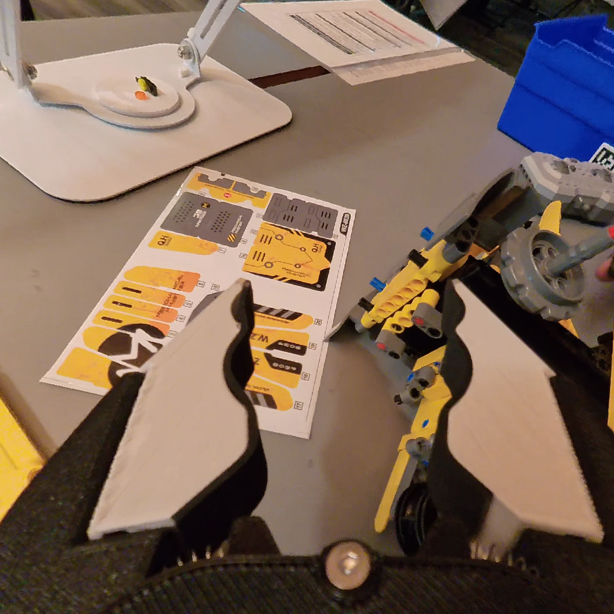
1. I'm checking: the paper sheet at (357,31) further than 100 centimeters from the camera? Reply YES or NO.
NO.
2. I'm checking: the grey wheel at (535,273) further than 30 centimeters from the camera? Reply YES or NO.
NO.
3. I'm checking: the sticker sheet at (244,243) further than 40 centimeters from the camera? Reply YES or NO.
NO.
